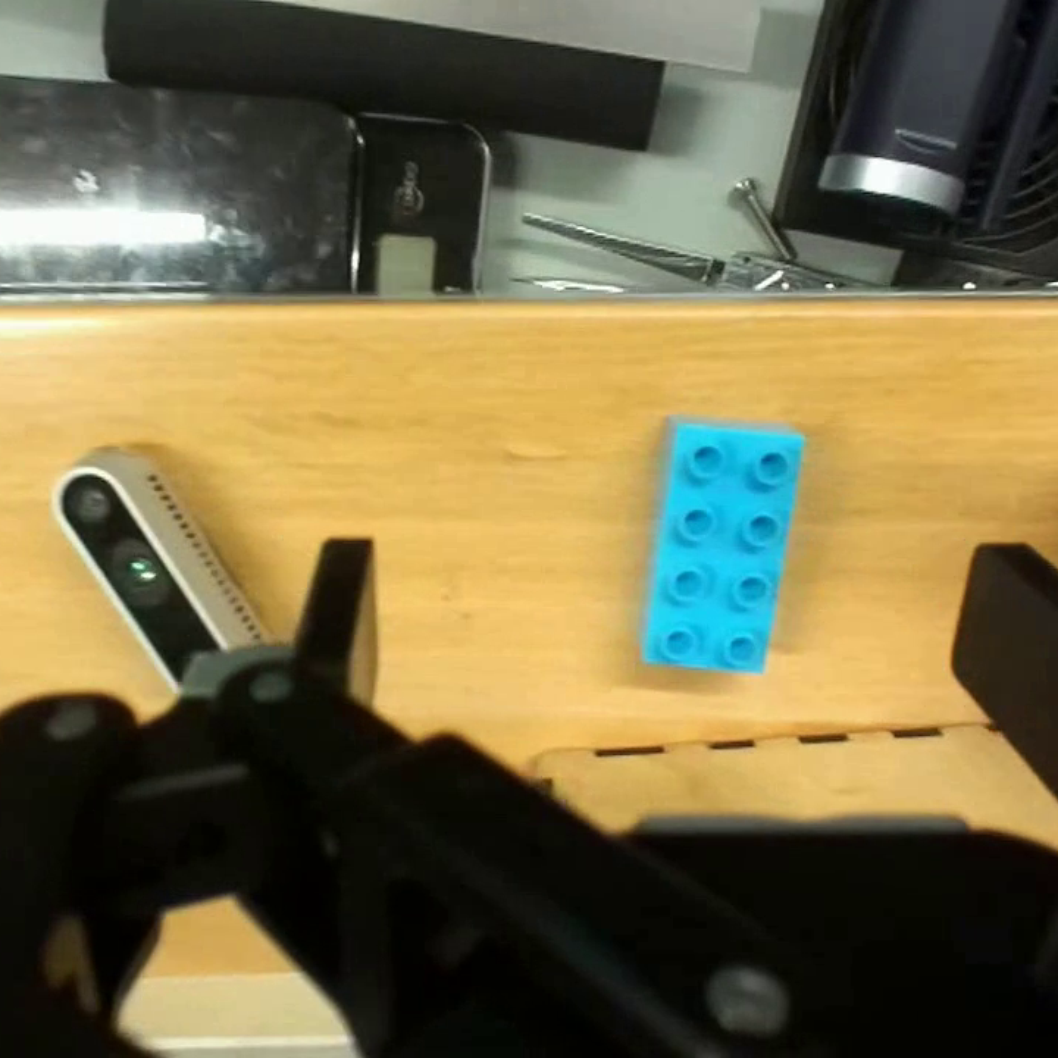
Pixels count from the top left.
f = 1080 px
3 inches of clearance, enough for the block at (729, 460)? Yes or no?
yes
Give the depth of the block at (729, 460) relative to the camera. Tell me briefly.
11.6 inches, roughly.
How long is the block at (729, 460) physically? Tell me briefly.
around 2.8 inches
